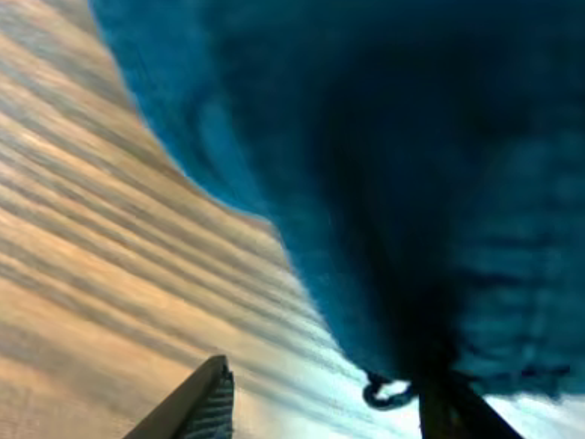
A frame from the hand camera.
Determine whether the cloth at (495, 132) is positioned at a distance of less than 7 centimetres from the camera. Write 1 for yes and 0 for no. 0
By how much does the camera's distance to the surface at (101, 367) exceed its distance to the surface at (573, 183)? Approx. 3.6 centimetres
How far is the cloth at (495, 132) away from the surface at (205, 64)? Approx. 6.3 centimetres
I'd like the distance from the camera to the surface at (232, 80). Approx. 9.9 centimetres
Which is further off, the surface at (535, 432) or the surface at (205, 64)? The surface at (535, 432)
